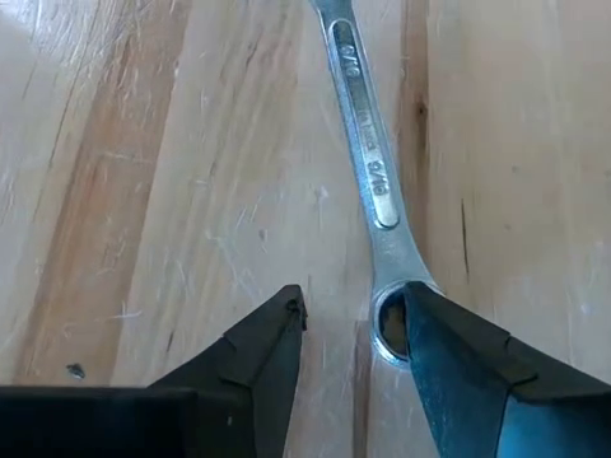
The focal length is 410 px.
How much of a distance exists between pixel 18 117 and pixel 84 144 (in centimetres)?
2.1

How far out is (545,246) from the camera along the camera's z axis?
3.23 inches

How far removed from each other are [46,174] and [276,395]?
3.10 inches

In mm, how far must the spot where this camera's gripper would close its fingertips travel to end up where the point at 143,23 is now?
93

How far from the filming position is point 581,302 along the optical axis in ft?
0.255

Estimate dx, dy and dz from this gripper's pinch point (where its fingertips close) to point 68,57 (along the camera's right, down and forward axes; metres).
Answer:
(-0.077, -0.065, 0.002)

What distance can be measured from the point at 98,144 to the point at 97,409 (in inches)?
3.29

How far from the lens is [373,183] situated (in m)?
0.093

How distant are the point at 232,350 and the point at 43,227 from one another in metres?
0.062

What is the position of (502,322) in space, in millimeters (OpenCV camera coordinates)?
(39, 19, 80)

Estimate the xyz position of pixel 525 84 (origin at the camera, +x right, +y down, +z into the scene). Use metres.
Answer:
(0.050, -0.033, 0.091)

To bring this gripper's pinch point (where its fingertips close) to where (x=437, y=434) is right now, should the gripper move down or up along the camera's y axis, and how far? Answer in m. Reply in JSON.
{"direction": "down", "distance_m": 0.022}

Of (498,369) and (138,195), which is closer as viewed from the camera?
(498,369)

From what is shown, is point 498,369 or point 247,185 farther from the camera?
point 247,185

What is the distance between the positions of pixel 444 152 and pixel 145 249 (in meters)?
0.071

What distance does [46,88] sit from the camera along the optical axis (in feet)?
0.358

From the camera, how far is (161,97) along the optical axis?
0.103 metres

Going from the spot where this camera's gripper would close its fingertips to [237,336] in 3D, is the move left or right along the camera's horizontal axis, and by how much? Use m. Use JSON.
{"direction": "left", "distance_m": 0.026}

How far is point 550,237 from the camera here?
0.270 ft

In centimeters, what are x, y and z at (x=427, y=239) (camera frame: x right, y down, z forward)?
(2.7, 0.2, 8.9)

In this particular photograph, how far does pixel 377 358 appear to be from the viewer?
89mm

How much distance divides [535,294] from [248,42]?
0.289 ft

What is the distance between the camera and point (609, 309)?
0.076m

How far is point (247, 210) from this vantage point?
0.095 metres
